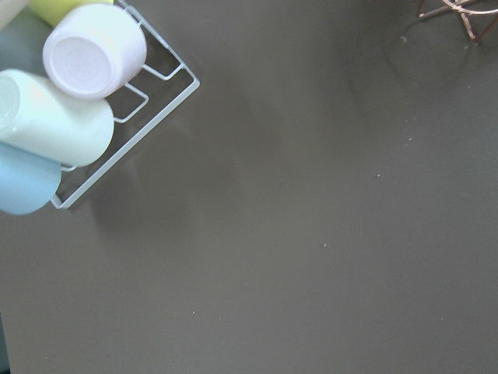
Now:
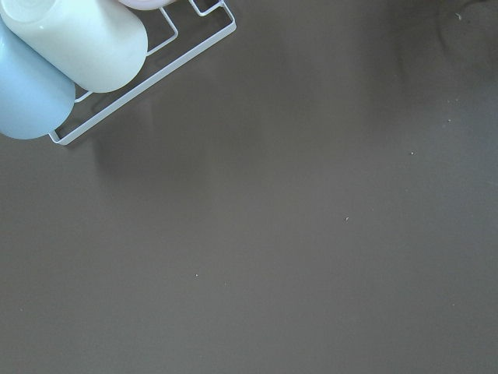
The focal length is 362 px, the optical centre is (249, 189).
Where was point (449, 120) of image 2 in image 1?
[408, 139]
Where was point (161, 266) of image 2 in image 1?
[160, 308]
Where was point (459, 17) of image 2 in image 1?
[404, 40]
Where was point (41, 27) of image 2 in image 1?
[14, 130]
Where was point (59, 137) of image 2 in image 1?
[61, 201]
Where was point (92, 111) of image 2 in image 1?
[86, 175]
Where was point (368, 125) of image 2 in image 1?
[331, 154]
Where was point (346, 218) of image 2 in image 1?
[322, 245]
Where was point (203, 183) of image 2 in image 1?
[188, 228]
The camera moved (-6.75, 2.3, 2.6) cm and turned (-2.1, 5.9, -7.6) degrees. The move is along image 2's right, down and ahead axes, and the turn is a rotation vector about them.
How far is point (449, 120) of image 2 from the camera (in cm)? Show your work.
Match in image 1: (408, 139)
Lens distortion: small
Corrected for the turn = (408, 139) rotated by (2.1, -5.9, 7.6) degrees = (372, 146)
Disparity in x = 372 - 449 = -77 px
Pixels from centre = 372 - 249 = 123 px
Depth = (focal length * move right - pixels from centre * move ahead) / disparity = (362 * (-6.75) - 123 * 2.6) / (-77) = (-2443.5 - 319.8) / (-77) = -2763.3 / (-77) = 35.9 cm
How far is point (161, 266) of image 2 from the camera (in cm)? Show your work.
Match in image 1: (160, 308)
Lens distortion: small
Corrected for the turn = (160, 308) rotated by (2.1, -5.9, 7.6) degrees = (106, 282)
Disparity in x = 106 - 161 = -55 px
Pixels from centre = 106 - 249 = -143 px
Depth = (focal length * move right - pixels from centre * move ahead) / disparity = (362 * (-6.75) - (-143) * 2.6) / (-55) = (-2443.5 - (-371.8)) / (-55) = -2071.7 / (-55) = 37.7 cm
